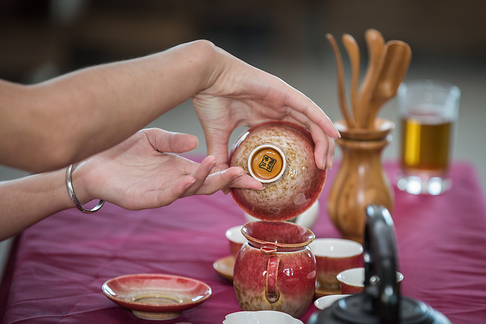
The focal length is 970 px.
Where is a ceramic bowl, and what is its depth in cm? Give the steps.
Location: (156, 294)
Edge pixels: (103, 292), (209, 296)
Size in the image = sqrt((209 - 103)^2 + (296 - 292)^2) = 106 px
True size: about 8.9 cm
Depth = focal length * true size / size in the image = 970 * 8.9 / 106 = 81.4 cm
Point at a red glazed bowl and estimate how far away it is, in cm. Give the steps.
Location: (277, 171)
Edge pixels: (271, 121), (284, 220)
Size in the image = sqrt((284 - 271)^2 + (220 - 121)^2) = 100 px
True size: about 8.3 cm
Depth = focal length * true size / size in the image = 970 * 8.3 / 100 = 80.5 cm
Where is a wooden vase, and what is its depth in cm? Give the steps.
Location: (359, 178)
Edge pixels: (348, 237), (377, 119)
Size in the image = sqrt((377 - 348)^2 + (237 - 119)^2) = 122 px
True size: about 12.5 cm
Depth = focal length * true size / size in the image = 970 * 12.5 / 122 = 99.4 cm
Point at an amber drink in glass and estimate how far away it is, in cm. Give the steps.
Location: (426, 134)
Edge pixels: (423, 193), (429, 80)
Size in the image = sqrt((429 - 423)^2 + (193 - 80)^2) = 113 px
True size: about 13.7 cm
Depth = focal length * true size / size in the image = 970 * 13.7 / 113 = 117.6 cm
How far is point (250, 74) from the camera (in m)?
0.836
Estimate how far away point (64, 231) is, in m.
0.996
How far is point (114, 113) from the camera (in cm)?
74.0
